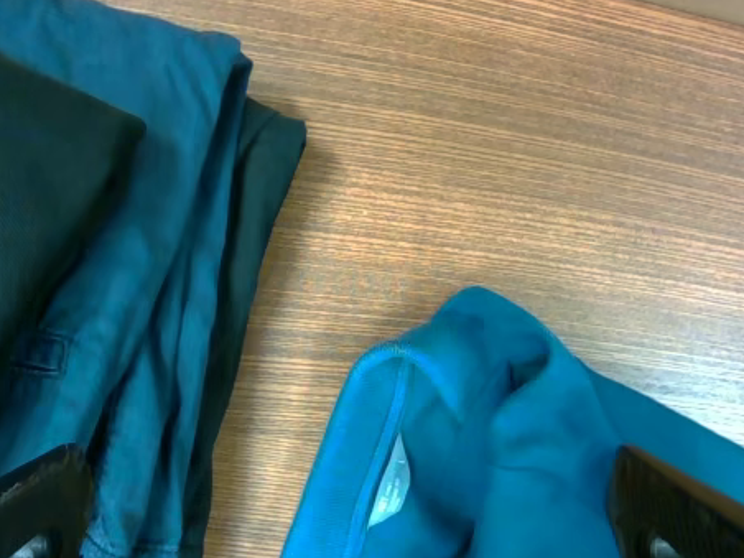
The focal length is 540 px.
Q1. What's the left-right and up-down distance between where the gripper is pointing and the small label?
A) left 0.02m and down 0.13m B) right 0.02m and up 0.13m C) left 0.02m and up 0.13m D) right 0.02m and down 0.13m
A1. D

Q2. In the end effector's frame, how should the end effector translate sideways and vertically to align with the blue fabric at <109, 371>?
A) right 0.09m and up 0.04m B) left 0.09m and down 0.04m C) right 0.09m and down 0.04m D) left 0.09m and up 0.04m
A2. B

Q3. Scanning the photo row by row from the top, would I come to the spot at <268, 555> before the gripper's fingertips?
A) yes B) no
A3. B

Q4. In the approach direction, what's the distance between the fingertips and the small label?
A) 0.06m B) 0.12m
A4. B

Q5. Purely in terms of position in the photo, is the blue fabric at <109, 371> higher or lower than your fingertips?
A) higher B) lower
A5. A

